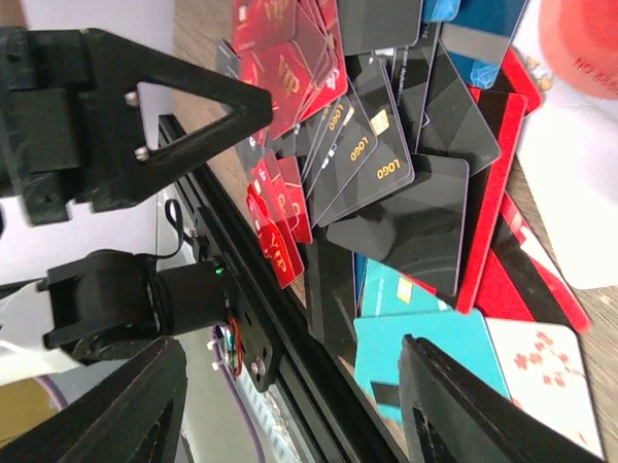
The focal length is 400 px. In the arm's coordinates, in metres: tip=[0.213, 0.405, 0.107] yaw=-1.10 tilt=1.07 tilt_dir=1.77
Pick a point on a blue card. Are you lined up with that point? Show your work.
Blue card: at (460, 334)
Where the gripper would land if lowered vertically: (525, 288)
Gap right in the picture ≈ -0.023 m
Gap up in the picture ≈ -0.028 m
Picture right, in the arm's axes = (cos(yaw), sin(yaw)) = (cos(-1.10), sin(-1.10)) = (0.454, -0.891)
Picture up, in the arm's axes = (-sin(yaw), cos(yaw)) = (0.891, 0.454)
Move = gap right · picture right + gap up · picture up = -0.023 · (0.454, -0.891) + (-0.028) · (0.891, 0.454) = (-0.035, 0.008) m
Goal = tip + move = (0.213, 0.405) + (-0.035, 0.008) = (0.178, 0.413) m
Length of the move = √((-0.035)² + 0.008²) = 0.036 m
Lined up (within 0.02 m)? 0.036 ≥ 0.02, so no
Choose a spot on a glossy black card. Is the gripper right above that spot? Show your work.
Glossy black card: at (410, 230)
Where the gripper would land if lowered vertically: (525, 288)
Gap right in the picture ≈ -0.048 m
Gap up in the picture ≈ 0.011 m
Picture right, in the arm's axes = (cos(yaw), sin(yaw)) = (cos(-1.10), sin(-1.10)) = (0.454, -0.891)
Picture up, in the arm's axes = (-sin(yaw), cos(yaw)) = (0.891, 0.454)
Move = gap right · picture right + gap up · picture up = -0.048 · (0.454, -0.891) + 0.011 · (0.891, 0.454) = (-0.012, 0.048) m
Goal = tip + move = (0.213, 0.405) + (-0.012, 0.048) = (0.201, 0.453) m
Length of the move = √((-0.012)² + 0.048²) = 0.049 m
Lined up (within 0.02 m)? 0.049 ≥ 0.02, so no
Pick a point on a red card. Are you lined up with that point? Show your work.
Red card: at (289, 167)
Where the gripper would land if lowered vertically: (525, 288)
Gap right in the picture ≈ -0.144 m
Gap up in the picture ≈ 0.033 m
Picture right, in the arm's axes = (cos(yaw), sin(yaw)) = (cos(-1.10), sin(-1.10)) = (0.454, -0.891)
Picture up, in the arm's axes = (-sin(yaw), cos(yaw)) = (0.891, 0.454)
Move = gap right · picture right + gap up · picture up = -0.144 · (0.454, -0.891) + 0.033 · (0.891, 0.454) = (-0.036, 0.143) m
Goal = tip + move = (0.213, 0.405) + (-0.036, 0.143) = (0.177, 0.548) m
Length of the move = √((-0.036)² + 0.143²) = 0.147 m
Lined up (within 0.02 m)? 0.147 ≥ 0.02, so no
